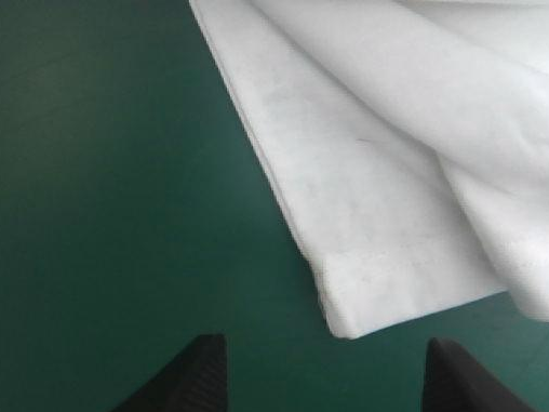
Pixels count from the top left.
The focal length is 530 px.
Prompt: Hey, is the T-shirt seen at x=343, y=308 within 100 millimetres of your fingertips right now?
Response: Yes.

